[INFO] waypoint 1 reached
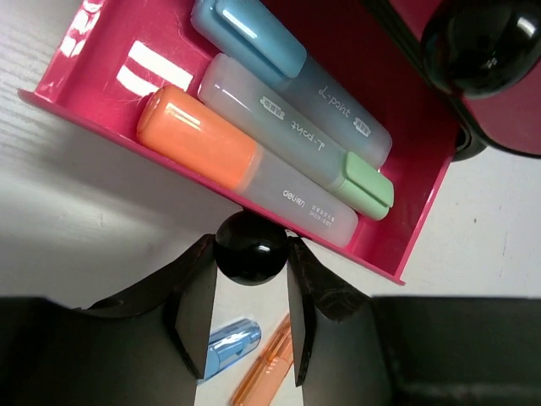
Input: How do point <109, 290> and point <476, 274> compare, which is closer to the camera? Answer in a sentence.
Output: Of point <476, 274> and point <109, 290>, the one nearer the lens is point <109, 290>.
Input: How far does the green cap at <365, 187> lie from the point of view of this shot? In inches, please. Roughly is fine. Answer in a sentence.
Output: Measured from the camera, the green cap at <365, 187> is 7 inches away.
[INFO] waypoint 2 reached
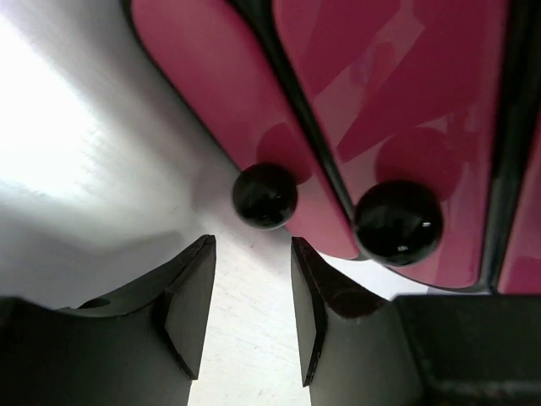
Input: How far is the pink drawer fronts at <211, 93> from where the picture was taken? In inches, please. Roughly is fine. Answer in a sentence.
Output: The pink drawer fronts at <211, 93> lie at roughly 5 inches from the camera.
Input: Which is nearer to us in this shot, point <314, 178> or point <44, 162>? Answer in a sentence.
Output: Checking point <314, 178> against point <44, 162>, the one with less depth is point <44, 162>.
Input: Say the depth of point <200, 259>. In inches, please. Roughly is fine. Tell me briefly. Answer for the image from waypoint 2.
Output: Along the camera's viewing axis, point <200, 259> is 4 inches out.
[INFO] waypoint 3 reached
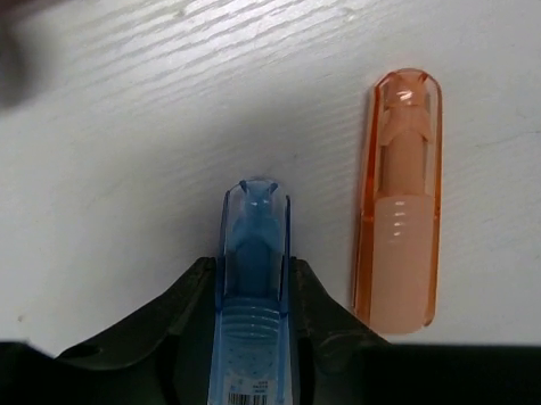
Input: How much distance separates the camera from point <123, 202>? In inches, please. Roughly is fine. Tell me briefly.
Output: Point <123, 202> appears at a camera distance of 6 inches.
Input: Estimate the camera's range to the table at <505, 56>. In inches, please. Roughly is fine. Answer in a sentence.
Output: Relative to the camera, the table at <505, 56> sits at a depth of 5 inches.
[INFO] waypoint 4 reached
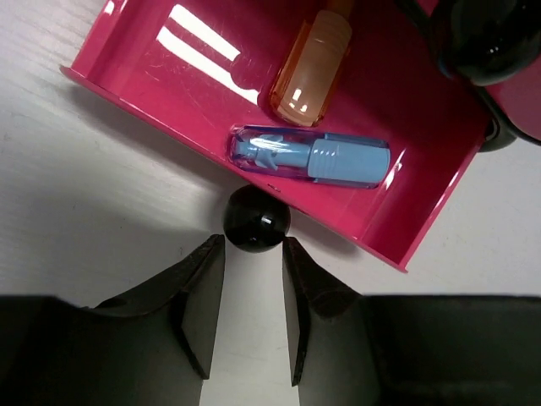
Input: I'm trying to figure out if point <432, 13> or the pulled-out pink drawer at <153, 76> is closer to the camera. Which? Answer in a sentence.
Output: Between point <432, 13> and the pulled-out pink drawer at <153, 76>, the one more in the foreground is point <432, 13>.
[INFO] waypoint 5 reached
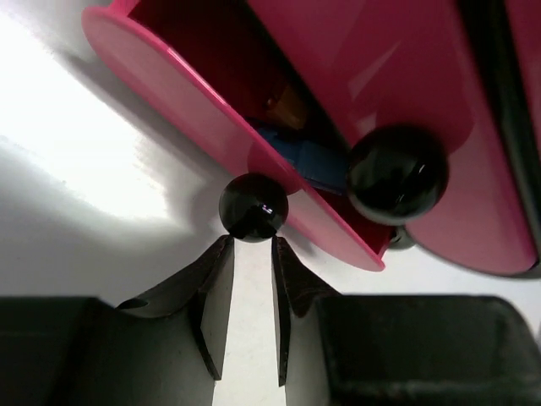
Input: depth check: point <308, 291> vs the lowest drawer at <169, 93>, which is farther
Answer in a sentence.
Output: Seen from the camera, of point <308, 291> and the lowest drawer at <169, 93> the further one is the lowest drawer at <169, 93>.
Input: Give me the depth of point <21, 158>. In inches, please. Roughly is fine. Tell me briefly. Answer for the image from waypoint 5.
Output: In camera coordinates, point <21, 158> has a depth of 5 inches.
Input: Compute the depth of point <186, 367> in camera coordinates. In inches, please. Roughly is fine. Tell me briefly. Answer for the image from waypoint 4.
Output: The z-distance from the camera to point <186, 367> is 3 inches.
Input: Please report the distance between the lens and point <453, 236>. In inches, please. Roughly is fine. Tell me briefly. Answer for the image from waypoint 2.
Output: The distance from the camera to point <453, 236> is 5 inches.
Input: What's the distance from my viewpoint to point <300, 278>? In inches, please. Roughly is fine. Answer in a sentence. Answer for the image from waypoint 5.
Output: By my estimate, point <300, 278> is 4 inches from the camera.
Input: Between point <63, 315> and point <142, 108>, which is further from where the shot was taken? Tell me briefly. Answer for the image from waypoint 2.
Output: For point <142, 108> versus point <63, 315>, the deeper object is point <142, 108>.
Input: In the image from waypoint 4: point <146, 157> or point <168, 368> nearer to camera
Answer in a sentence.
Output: Of the two, point <146, 157> and point <168, 368>, the one nearest the camera is point <168, 368>.
